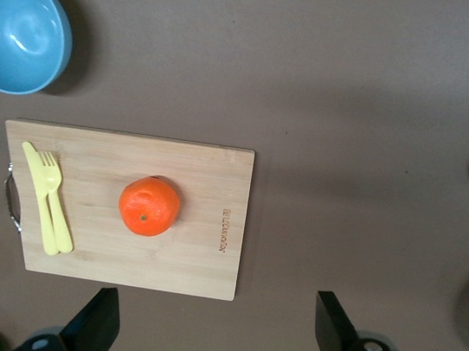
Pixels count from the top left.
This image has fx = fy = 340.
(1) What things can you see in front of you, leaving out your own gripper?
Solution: Blue bowl, wooden board, yellow knife, yellow fork, orange fruit
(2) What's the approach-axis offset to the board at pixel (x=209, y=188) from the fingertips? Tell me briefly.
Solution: Around 29.3cm to go.
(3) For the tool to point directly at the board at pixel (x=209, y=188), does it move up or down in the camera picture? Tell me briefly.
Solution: I'd say up.
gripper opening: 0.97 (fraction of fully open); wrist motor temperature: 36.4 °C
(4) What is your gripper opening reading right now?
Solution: 0.97 of fully open
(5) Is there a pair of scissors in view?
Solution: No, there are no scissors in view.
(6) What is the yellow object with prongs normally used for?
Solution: Picking up food to eat
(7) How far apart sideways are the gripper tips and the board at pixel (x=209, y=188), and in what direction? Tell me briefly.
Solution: I'd say 2.9cm to the left.
